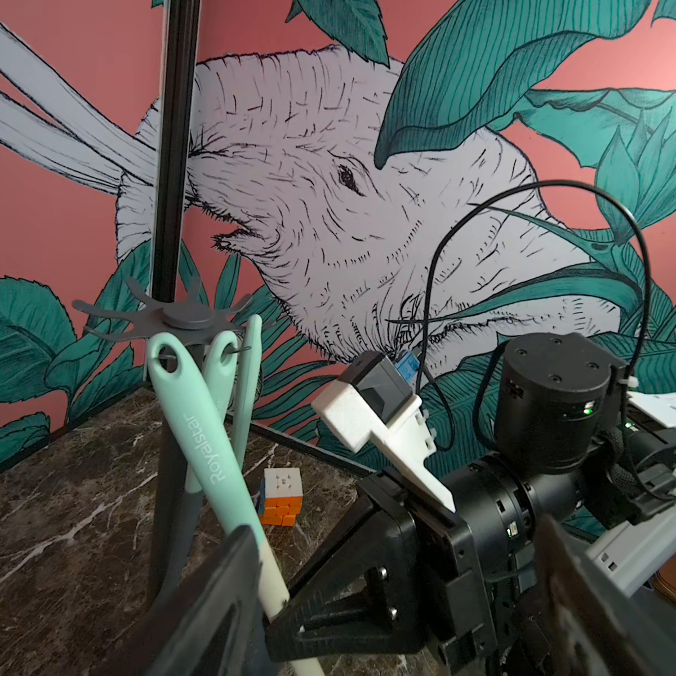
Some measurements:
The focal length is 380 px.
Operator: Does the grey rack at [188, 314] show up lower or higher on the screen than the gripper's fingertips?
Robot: higher
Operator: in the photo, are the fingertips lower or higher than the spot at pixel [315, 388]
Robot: lower
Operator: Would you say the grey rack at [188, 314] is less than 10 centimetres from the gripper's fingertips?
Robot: no
